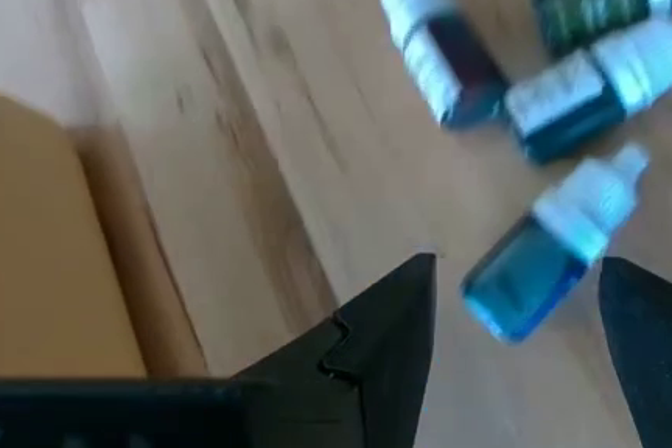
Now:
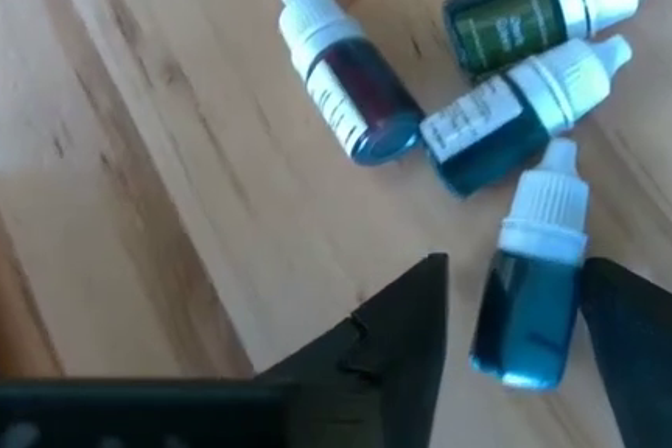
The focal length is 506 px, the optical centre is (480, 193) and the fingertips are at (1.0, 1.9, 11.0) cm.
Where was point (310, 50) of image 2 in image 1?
[407, 20]
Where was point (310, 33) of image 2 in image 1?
[408, 3]
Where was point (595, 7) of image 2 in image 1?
out of view
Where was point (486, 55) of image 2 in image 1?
[569, 31]
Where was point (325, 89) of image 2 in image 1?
[420, 57]
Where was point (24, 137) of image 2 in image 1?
[153, 98]
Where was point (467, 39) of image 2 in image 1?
[553, 16]
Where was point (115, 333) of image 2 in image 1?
[229, 276]
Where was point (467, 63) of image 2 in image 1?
[551, 38]
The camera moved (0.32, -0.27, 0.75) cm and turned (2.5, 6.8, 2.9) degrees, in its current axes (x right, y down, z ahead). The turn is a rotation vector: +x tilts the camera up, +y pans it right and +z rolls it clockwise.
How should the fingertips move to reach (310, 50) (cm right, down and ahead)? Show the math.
Match in image 1: (407, 20)
Lens distortion: small
Without the rotation = (407, 20) rotated by (-2.5, -6.8, -2.9) degrees = (338, 46)
Parallax in x = 338 − 310 = 28 px
Pixels from centre = 338 − 480 = -142 px
Depth = (focal length × move right − pixels from centre × move ahead) ÷ parallax = (506 × 0.32 − (-142) × 0.75) ÷ 28 = (161.92 − (-106.5)) ÷ 28 = 268.42 ÷ 28 = 9.6 cm
Right of the camera = (x − centre x) × depth ÷ focal length = (310 − 480) × 9.6 ÷ 506 = -3.2 cm
Down from the camera = (y − centre y) × depth ÷ focal length = (50 − 193) × 9.6 ÷ 506 = -2.7 cm
Offset = (right, down, depth) − fingertips = (-3.2, -2.7, 9.6) − (1.0, 1.9, 11.0) = (-4.2, -4.6, -1.4) cm
Would the fingertips close on that exact spot? no
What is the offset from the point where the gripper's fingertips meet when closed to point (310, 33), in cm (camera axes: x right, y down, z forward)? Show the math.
Match in image 1: (408, 3)
Lens distortion: small
Without the rotation = (408, 3) rotated by (-2.5, -6.8, -2.9) degrees = (338, 29)
Parallax in x = 338 − 310 = 28 px
Pixels from centre = 338 − 480 = -142 px
Depth = (focal length × move right − pixels from centre × move ahead) ÷ parallax = (506 × 0.32 − (-142) × 0.75) ÷ 28 = (161.92 − (-106.5)) ÷ 28 = 268.42 ÷ 28 = 9.6 cm
Right of the camera = (x − centre x) × depth ÷ focal length = (310 − 480) × 9.6 ÷ 506 = -3.2 cm
Down from the camera = (y − centre y) × depth ÷ focal length = (33 − 193) × 9.6 ÷ 506 = -3.0 cm
Offset = (right, down, depth) − fingertips = (-3.2, -3.0, 9.6) − (1.0, 1.9, 11.0) = (-4.2, -4.9, -1.4) cm
Would the fingertips close on that exact spot? no
